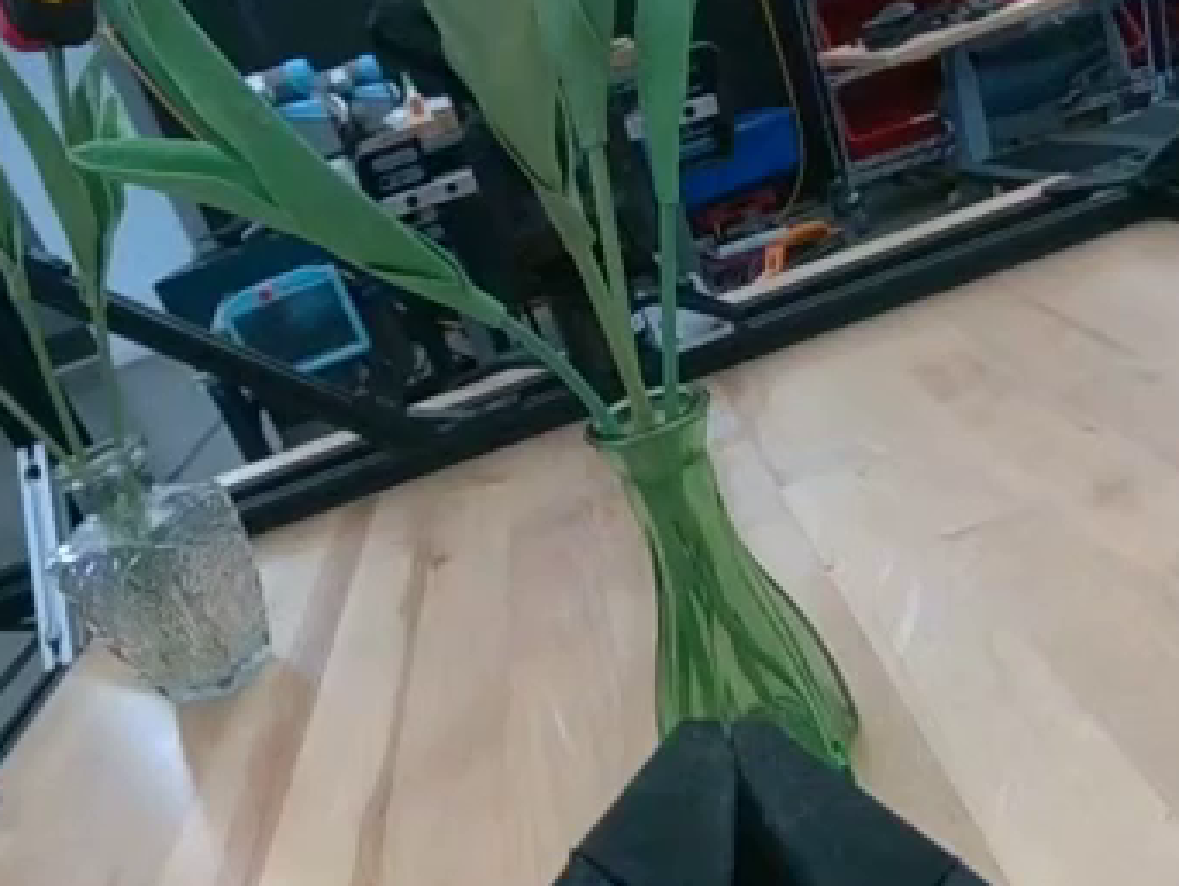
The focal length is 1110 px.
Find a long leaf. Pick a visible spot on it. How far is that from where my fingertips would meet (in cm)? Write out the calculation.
Where the fingertips would meet: at (740, 756), depth ≈ 10.9 cm
Long leaf: at (467, 12), depth ≈ 23.9 cm
Forward = object depth - fingertip depth = 23.9 - 10.9 = 13.0 cm
Right of the fingertips ≈ -4.7 cm
Down from the fingertips ≈ -13.9 cm
Distance = √(forward² + right² + down²) = √(13.0² + (-4.7)² + (-13.9)²) = 19.6 cm
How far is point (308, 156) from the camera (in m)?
0.240
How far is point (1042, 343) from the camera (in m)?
0.592
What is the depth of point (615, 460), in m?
0.302
